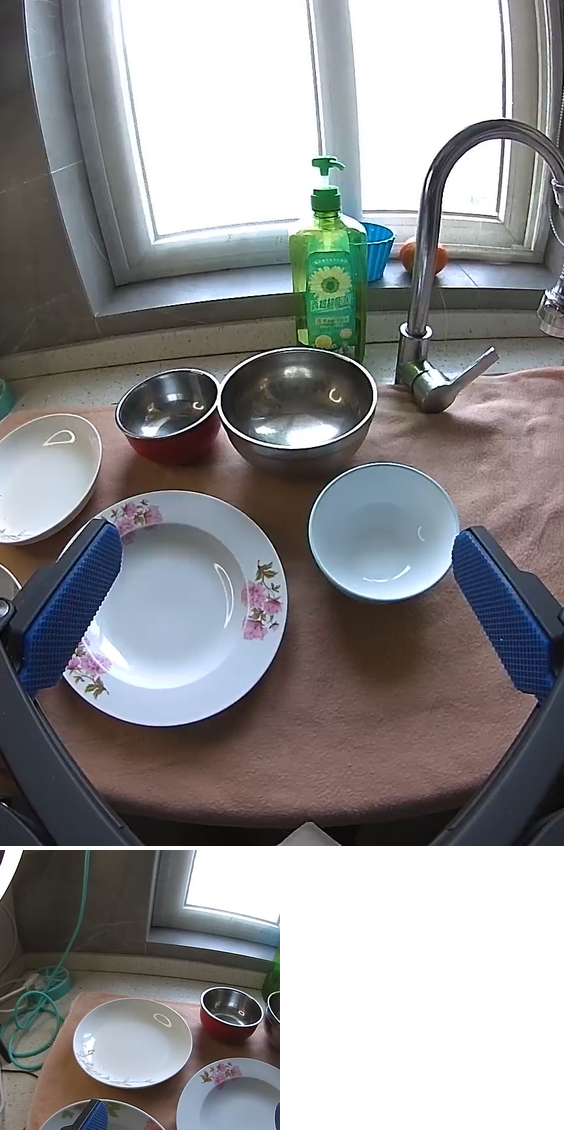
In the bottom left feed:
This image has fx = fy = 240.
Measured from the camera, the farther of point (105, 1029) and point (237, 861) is point (237, 861).
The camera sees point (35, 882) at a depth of 49.8 centimeters.
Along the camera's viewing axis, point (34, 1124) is 25.2 centimeters out.
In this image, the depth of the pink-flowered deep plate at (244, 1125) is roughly 24.4 centimeters.
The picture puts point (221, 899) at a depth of 61.3 centimeters.
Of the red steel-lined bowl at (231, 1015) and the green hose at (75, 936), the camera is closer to the red steel-lined bowl.
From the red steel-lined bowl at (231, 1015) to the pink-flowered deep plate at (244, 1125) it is 21.1 centimeters.
